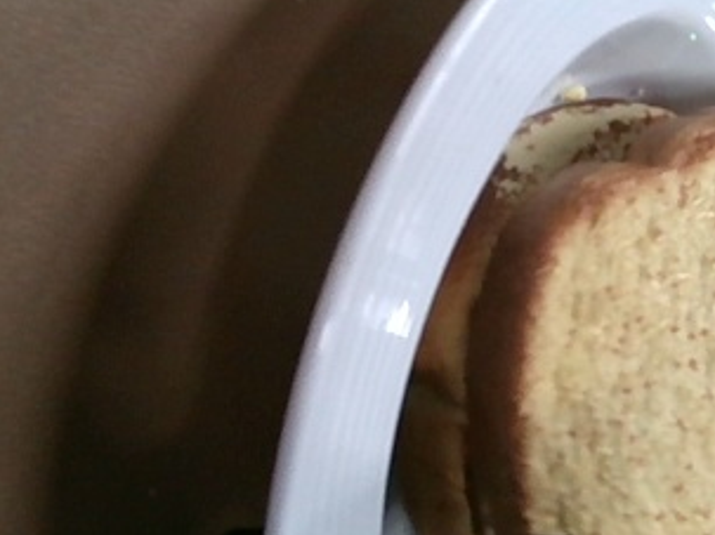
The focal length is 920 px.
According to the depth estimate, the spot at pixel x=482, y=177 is 5.4 inches from the camera.
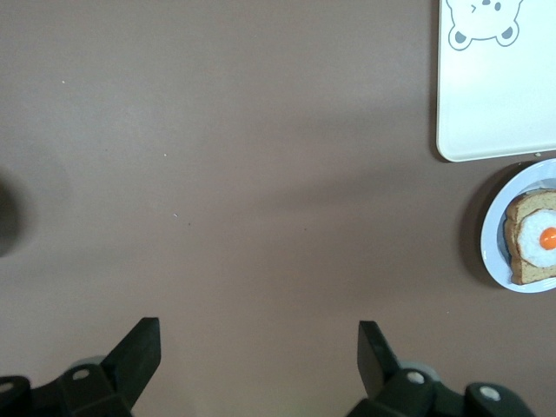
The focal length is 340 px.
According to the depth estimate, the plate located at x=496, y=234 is 20.5 inches from the camera.
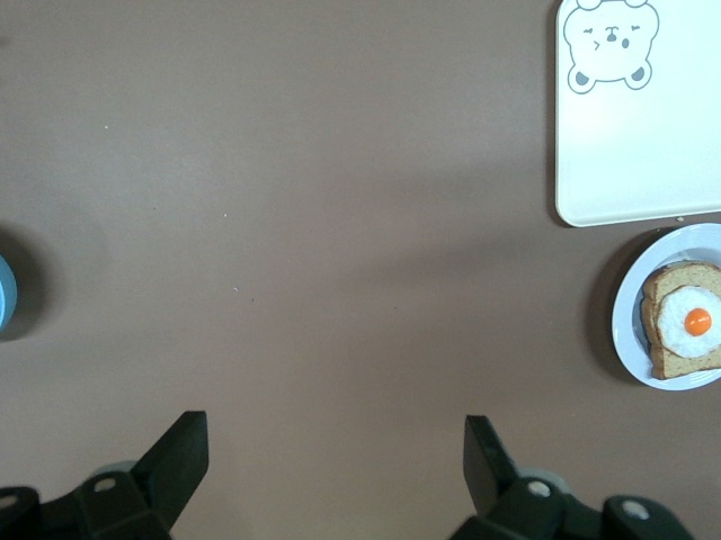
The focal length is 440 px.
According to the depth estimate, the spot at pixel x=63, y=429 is 20.3 inches from the camera.
